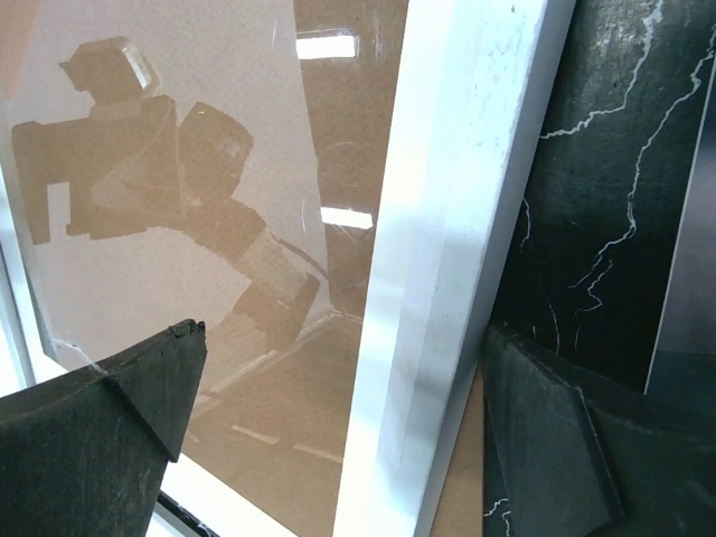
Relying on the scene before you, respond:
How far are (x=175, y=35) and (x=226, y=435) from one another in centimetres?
18.5

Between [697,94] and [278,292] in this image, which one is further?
[278,292]

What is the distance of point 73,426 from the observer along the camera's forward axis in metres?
0.082

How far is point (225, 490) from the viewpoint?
26.9 centimetres

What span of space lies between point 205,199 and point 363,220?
77 millimetres

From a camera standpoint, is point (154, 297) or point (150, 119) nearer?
point (150, 119)

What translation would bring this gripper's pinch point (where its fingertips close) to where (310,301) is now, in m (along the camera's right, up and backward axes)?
(-0.012, 0.007, -0.036)

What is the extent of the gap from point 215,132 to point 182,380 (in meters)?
0.097

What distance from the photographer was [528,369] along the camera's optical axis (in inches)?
4.05

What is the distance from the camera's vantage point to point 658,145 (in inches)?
4.38

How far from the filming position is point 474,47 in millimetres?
114

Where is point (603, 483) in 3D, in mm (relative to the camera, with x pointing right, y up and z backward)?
(37, -33, -72)

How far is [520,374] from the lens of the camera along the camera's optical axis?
108 mm

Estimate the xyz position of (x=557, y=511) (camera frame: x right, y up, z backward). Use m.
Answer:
(0.037, -0.046, -0.089)

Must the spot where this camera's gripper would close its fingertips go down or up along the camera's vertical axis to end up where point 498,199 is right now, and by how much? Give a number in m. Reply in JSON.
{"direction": "up", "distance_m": 0.036}

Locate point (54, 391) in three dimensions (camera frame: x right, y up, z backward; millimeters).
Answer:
(-56, -23, -89)

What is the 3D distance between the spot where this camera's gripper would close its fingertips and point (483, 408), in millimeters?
55

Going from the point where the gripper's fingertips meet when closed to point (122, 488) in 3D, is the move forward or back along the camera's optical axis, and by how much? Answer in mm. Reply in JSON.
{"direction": "back", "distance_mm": 51}

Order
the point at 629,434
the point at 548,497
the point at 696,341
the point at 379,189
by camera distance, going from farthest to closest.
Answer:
the point at 379,189 > the point at 696,341 > the point at 548,497 > the point at 629,434

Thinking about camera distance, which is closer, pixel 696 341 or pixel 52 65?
pixel 696 341

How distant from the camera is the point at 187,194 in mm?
204

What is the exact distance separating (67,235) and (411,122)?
0.748ft

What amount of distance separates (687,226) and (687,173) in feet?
0.041

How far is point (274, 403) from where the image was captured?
0.715ft

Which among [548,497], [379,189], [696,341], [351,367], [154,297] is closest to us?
[548,497]

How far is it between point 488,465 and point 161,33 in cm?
19.7

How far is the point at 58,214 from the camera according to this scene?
10.70 inches
